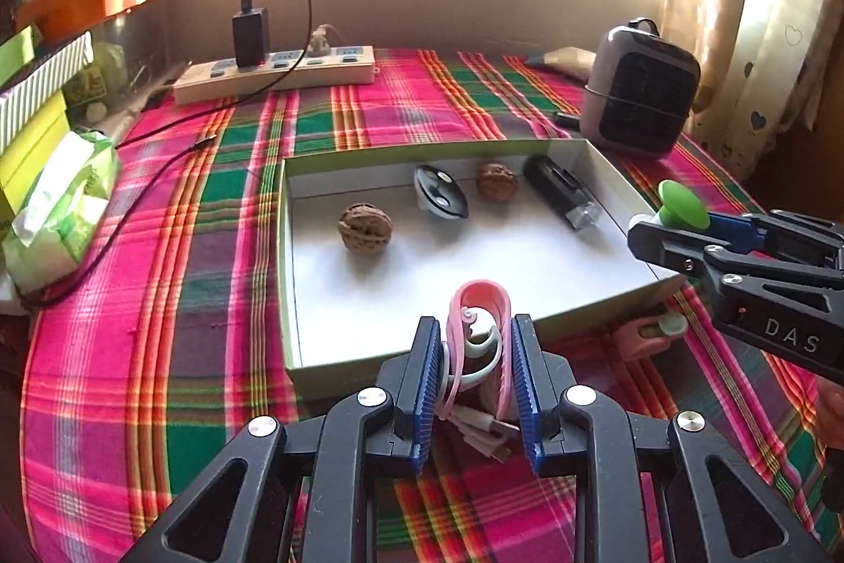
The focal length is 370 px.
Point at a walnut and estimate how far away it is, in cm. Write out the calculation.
Pixel: (366, 227)
Endpoints: (353, 251), (376, 206)
Apparent size = sqrt((376 - 353)^2 + (251 - 206)^2) = 51 px
True size ≈ 2.9 cm
Depth = focal length * true size / apparent size = 370 * 2.9 / 51 = 21.0 cm
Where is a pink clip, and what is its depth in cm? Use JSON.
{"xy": [481, 294], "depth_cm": 12.6}
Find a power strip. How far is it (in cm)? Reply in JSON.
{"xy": [346, 64], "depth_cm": 36.3}
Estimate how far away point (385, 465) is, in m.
0.062
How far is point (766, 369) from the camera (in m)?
0.196
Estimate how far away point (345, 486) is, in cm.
4.8
